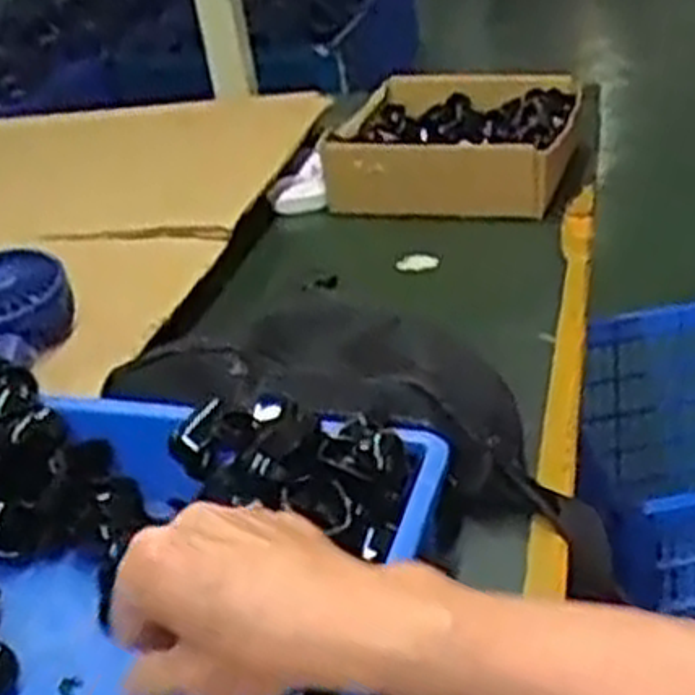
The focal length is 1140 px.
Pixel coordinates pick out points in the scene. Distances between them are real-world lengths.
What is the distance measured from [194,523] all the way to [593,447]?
3.945 feet

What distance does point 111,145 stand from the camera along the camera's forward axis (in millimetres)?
1305

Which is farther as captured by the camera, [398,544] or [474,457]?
[474,457]

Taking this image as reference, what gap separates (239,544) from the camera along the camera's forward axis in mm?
429

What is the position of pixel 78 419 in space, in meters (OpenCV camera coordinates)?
(-0.150, 0.042, 0.659)

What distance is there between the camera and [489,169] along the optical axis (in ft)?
3.255

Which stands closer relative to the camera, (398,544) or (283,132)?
(398,544)

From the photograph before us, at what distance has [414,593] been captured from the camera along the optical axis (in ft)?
1.317

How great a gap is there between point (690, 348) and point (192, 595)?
1.239 metres

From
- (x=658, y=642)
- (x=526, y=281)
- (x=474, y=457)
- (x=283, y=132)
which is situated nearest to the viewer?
(x=658, y=642)

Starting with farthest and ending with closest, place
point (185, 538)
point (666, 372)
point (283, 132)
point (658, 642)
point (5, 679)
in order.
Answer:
point (666, 372)
point (283, 132)
point (5, 679)
point (185, 538)
point (658, 642)

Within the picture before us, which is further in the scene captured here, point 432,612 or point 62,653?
point 62,653

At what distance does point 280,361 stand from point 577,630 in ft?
1.121

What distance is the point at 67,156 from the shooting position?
4.292 ft

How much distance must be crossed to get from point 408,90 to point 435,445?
0.639m

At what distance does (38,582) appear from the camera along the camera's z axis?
606mm

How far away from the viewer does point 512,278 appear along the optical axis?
97.9cm

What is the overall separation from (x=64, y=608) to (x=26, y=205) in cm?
79.1

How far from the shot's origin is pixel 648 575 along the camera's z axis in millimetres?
1199

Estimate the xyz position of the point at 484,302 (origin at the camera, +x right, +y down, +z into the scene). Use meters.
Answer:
(0.112, -0.036, 0.935)

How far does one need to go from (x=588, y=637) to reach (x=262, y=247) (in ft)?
2.192

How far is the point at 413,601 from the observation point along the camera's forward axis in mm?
395

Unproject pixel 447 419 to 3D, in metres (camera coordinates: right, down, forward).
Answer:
(0.056, 0.041, 0.643)
